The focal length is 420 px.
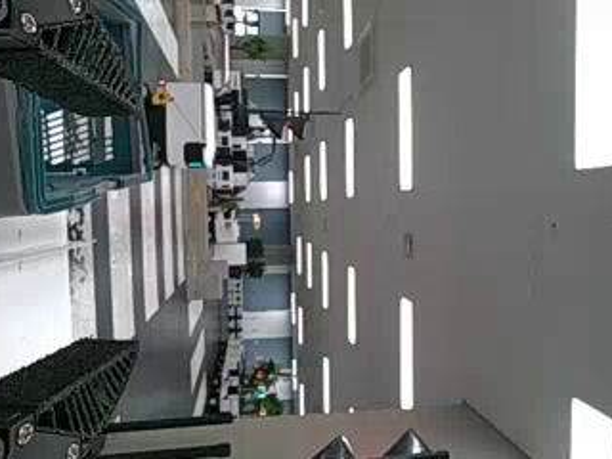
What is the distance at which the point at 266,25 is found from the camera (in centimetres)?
1107.4

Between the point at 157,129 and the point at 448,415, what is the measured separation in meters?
3.293

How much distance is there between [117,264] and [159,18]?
3313 mm

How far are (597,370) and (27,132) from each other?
8.213 ft

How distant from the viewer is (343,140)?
7.221m

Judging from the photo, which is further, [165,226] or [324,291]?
[324,291]

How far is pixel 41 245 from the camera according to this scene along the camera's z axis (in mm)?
565

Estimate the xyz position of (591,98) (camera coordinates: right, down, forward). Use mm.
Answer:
(1371, -632, 2024)

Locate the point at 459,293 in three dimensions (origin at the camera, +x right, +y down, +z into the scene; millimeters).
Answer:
(1227, 513, 3364)

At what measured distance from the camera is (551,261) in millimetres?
2332

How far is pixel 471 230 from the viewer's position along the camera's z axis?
3.170m

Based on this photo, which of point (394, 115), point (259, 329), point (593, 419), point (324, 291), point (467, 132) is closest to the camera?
point (593, 419)

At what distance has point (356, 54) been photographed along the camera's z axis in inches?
242.32

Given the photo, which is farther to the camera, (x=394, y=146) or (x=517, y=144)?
(x=394, y=146)

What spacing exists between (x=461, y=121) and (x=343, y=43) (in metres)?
4.302

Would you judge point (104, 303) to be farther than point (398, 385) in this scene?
No

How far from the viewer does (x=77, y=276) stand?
2413mm

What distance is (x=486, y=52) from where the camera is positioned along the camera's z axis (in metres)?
2.916

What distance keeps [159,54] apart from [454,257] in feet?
13.138

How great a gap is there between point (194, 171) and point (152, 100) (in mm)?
3601

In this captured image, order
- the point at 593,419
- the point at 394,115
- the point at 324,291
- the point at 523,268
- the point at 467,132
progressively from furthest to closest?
the point at 324,291 > the point at 394,115 > the point at 467,132 > the point at 523,268 > the point at 593,419

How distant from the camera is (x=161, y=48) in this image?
16.164ft

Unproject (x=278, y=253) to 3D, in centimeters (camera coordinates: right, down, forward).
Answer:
(-80.6, 67.8, 1184.7)
